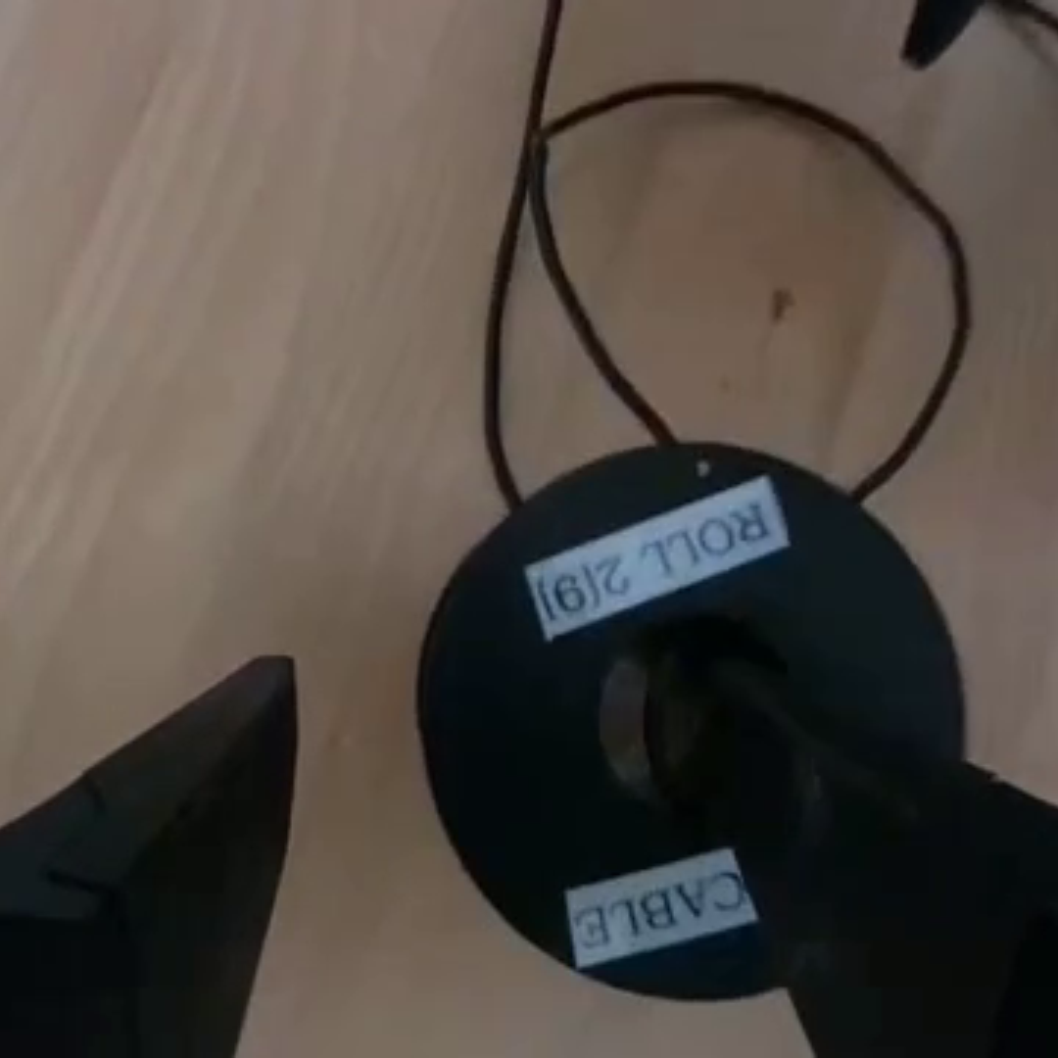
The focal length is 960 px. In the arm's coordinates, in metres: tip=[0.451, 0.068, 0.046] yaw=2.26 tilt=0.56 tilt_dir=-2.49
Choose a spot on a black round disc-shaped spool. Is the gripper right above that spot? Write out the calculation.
Black round disc-shaped spool: at (859, 656)
Spot straight below the gripper: (478, 714)
Error right in the image: about 0.044 m
Error up in the image: about 0.006 m
Image right, in the arm's axes = (cos(yaw), sin(yaw)) = (cos(2.26), sin(2.26)) = (-0.636, 0.772)
Image up, in the arm's axes = (-sin(yaw), cos(yaw)) = (-0.772, -0.636)
Move = error right * image right + error up * image up = 0.044 * (-0.636, 0.772) + 0.006 * (-0.772, -0.636) = (-0.033, 0.030) m
Goal = tip + move = (0.451, 0.068) + (-0.033, 0.030) = (0.418, 0.098) m
Distance to move = sqrt((-0.033)^2 + 0.030^2) = 0.045 m
Lined up (within 0.02 m)? 0.045 >= 0.02, so no
